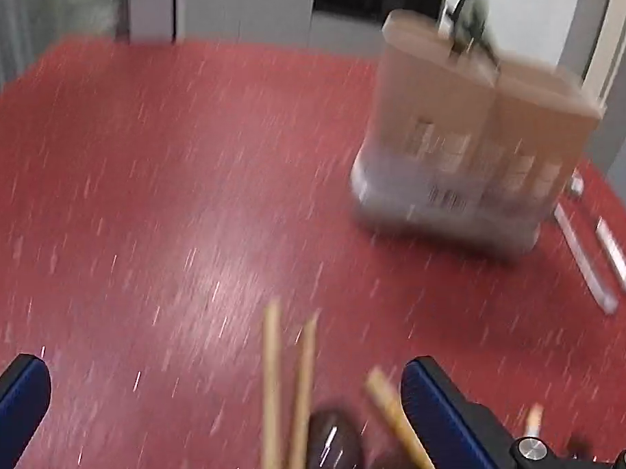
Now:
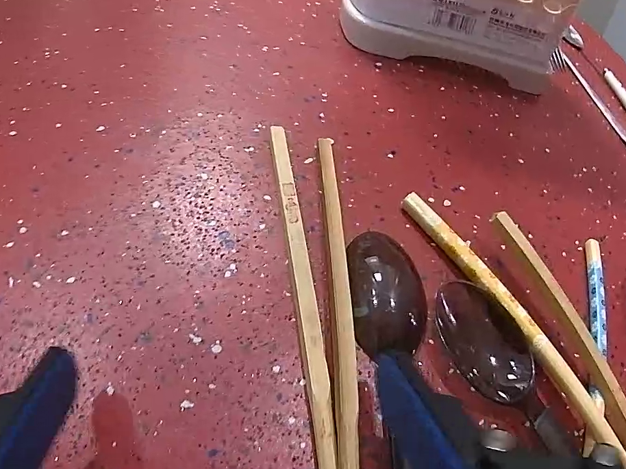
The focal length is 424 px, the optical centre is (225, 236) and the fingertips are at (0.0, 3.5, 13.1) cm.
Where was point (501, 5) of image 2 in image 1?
[492, 190]
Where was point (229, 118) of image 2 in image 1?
[234, 284]
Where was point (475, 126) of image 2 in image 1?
[450, 300]
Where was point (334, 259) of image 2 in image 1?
[297, 426]
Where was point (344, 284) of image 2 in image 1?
[301, 447]
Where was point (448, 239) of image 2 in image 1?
[394, 414]
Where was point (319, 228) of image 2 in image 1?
[291, 398]
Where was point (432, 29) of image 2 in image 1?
[425, 211]
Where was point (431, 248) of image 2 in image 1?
[378, 423]
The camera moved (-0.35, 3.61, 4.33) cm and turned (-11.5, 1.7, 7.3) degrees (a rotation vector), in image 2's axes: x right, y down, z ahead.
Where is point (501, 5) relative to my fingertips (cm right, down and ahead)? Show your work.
Same point in image 1: (492, 190)
Lens distortion: too large to triangulate
Depth ~ 18.3 cm
Right of the camera ~ 16.3 cm
Down from the camera ~ -13.7 cm
Offset = (right, down, depth) - fingertips = (16.3, -13.7, 18.3) - (0.0, 3.5, 13.1) = (16.3, -17.2, 5.2) cm
If I closed now, would that point be between the fingertips? no
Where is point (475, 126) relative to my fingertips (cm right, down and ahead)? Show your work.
Same point in image 1: (450, 300)
Lens distortion: too large to triangulate
Depth ~ 20.1 cm
Right of the camera ~ 14.0 cm
Down from the camera ~ -6.2 cm
Offset = (right, down, depth) - fingertips = (14.0, -6.2, 20.1) - (0.0, 3.5, 13.1) = (14.0, -9.7, 7.0) cm
If I closed now, would that point be between the fingertips? no
